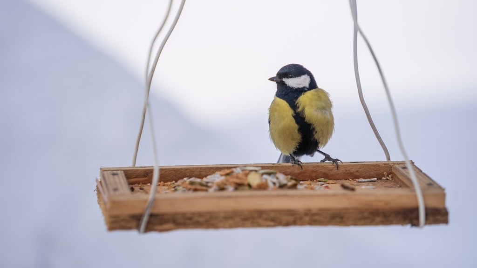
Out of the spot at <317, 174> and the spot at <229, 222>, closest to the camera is the spot at <229, 222>.
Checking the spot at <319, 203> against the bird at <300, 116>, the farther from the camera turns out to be the bird at <300, 116>.
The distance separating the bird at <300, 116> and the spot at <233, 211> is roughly 27.9 cm.
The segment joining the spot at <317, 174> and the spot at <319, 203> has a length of 16.3 cm.
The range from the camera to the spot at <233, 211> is 71.8 cm.
